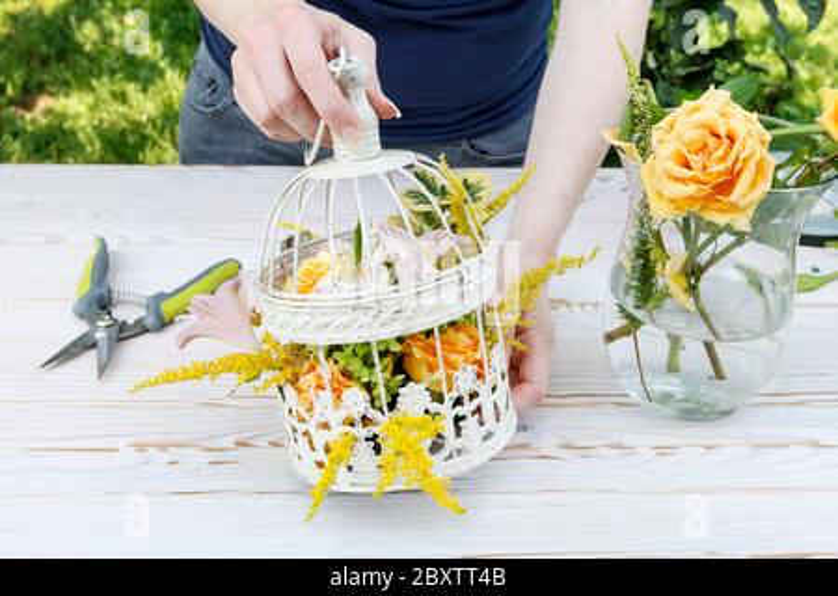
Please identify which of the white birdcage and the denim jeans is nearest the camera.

white birdcage

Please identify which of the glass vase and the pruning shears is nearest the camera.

glass vase

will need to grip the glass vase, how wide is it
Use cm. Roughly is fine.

13

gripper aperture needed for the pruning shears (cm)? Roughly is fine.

8

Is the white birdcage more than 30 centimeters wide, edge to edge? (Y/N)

N.

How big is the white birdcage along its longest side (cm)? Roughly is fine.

28

